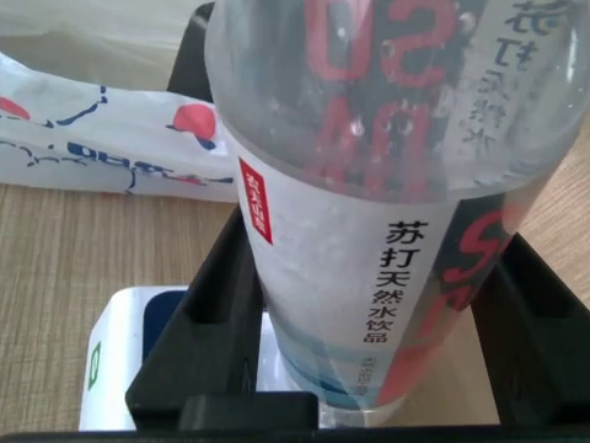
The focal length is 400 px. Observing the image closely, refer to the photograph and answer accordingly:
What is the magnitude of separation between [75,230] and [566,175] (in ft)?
1.226

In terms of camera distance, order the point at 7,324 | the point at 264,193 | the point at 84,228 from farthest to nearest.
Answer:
the point at 84,228 > the point at 7,324 > the point at 264,193

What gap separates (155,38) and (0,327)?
0.256 m

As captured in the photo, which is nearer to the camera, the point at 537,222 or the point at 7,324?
the point at 7,324

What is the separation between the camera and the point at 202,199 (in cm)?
28.2

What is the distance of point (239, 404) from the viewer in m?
0.064

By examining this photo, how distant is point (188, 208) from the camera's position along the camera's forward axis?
273 mm

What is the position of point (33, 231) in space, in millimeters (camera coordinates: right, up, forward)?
(-131, -5, 212)

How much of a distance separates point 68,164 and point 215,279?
0.626ft

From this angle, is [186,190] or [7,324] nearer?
[7,324]

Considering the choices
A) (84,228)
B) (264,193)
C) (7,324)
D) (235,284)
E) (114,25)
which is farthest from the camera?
(114,25)

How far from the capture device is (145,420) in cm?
7.3

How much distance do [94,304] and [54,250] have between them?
3.5 centimetres

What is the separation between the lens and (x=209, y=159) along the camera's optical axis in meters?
0.252

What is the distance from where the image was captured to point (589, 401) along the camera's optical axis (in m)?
0.065

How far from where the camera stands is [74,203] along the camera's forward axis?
233mm

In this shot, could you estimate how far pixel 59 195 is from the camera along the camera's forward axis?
0.761 ft

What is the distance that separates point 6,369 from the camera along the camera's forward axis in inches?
6.80

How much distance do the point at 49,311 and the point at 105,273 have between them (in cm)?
3.1

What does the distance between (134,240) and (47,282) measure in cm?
4.9

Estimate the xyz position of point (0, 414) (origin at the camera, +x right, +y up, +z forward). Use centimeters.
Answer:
(-11.3, -7.4, 16.3)

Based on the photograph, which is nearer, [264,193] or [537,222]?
[264,193]

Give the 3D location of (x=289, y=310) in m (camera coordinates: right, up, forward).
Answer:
(-0.001, -0.021, 0.094)
